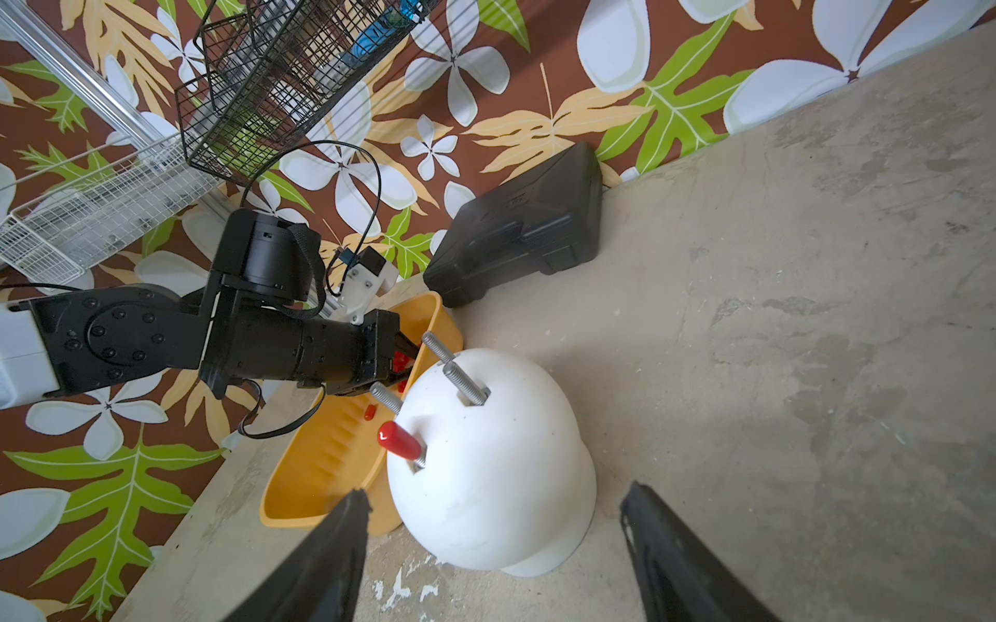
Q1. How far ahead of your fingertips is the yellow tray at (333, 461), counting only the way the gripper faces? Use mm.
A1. 214 millimetres

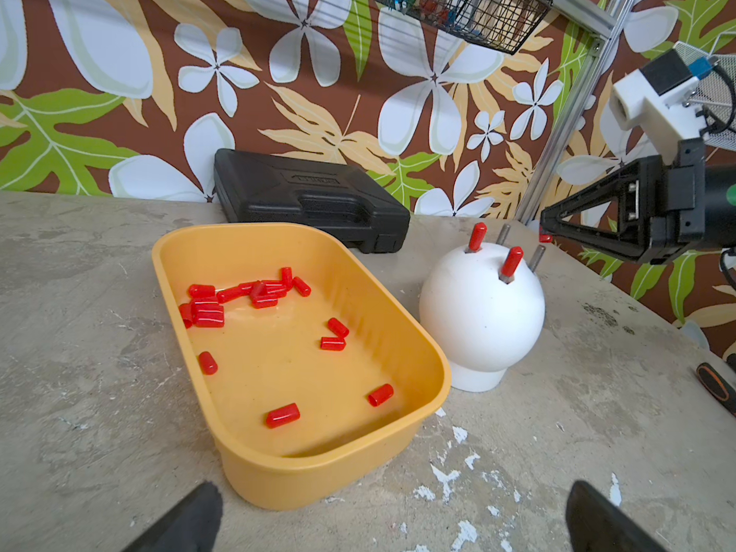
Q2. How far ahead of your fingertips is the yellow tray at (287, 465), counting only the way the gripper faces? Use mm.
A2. 55 millimetres

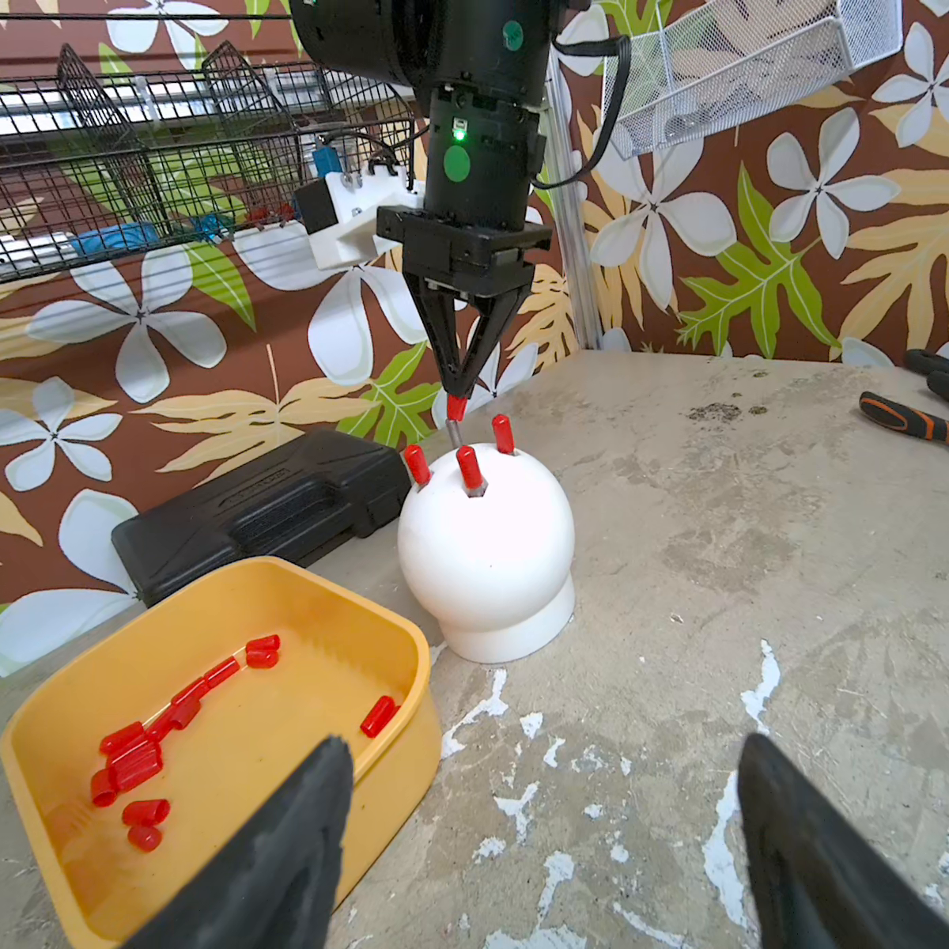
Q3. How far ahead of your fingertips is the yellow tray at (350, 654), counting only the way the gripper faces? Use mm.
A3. 198 millimetres

